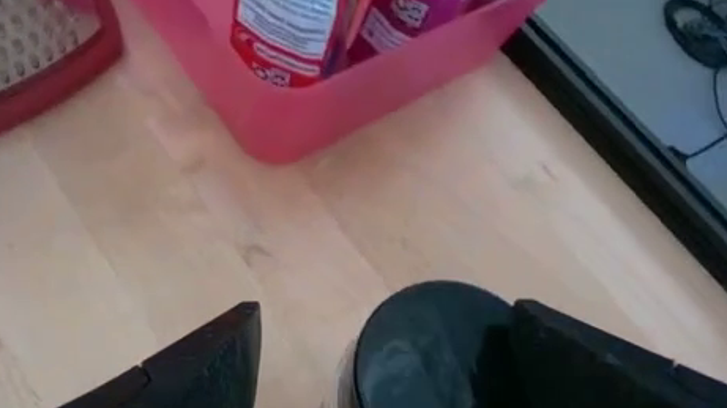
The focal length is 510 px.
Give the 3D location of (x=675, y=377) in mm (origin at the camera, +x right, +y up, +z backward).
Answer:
(43, -24, -71)

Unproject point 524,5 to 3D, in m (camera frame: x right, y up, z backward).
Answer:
(0.078, 0.097, -0.260)

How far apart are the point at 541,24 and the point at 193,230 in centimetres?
23.0

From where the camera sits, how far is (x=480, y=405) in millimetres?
99

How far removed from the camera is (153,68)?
9.92 inches

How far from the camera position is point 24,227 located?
0.658 ft

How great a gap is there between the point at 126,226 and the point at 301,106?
0.09 m

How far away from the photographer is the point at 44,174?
213 mm

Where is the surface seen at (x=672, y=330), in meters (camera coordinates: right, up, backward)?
(0.155, -0.064, -0.261)

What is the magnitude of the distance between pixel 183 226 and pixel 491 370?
0.519 ft

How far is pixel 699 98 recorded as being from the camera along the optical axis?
173.4 centimetres

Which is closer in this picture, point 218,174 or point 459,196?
point 218,174

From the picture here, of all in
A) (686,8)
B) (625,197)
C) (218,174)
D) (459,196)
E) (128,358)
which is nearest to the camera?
(128,358)

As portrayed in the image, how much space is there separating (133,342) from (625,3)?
2100mm

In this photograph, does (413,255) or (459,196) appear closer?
(413,255)

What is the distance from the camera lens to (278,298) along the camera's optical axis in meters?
0.22

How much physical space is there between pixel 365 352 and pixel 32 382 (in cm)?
14.9

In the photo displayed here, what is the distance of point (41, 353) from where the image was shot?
0.18 meters

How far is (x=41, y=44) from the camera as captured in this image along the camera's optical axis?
0.692 feet

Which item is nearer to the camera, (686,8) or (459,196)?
(459,196)

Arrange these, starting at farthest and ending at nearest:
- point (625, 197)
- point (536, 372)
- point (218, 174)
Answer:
1. point (625, 197)
2. point (218, 174)
3. point (536, 372)

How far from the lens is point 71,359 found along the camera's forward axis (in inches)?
7.22

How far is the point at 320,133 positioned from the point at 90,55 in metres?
0.11
